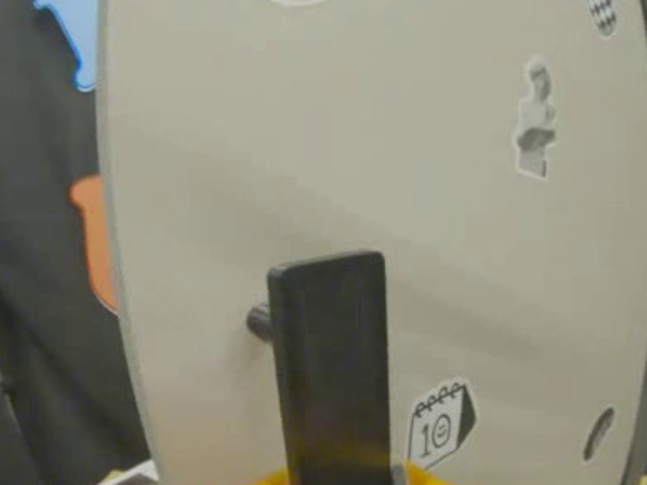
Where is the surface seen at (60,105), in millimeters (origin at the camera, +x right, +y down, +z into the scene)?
(-510, -310, 947)

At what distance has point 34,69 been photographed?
0.949 m

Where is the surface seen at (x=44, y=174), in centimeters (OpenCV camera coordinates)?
(-53.8, -15.7, 95.2)

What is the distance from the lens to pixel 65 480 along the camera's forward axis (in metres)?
1.018

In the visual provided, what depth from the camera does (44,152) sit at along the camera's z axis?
3.121 feet

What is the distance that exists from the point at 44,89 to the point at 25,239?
0.341m

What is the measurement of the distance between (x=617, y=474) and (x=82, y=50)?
1126mm

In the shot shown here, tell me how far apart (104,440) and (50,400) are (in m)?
0.149

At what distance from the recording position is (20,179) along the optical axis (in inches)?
37.60

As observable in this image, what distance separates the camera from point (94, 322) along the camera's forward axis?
951mm

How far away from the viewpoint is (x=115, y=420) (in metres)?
0.967

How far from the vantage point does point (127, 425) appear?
3.160ft

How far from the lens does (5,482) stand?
0.938 meters

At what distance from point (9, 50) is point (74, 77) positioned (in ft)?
0.664

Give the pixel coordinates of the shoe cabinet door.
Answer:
(366,137)
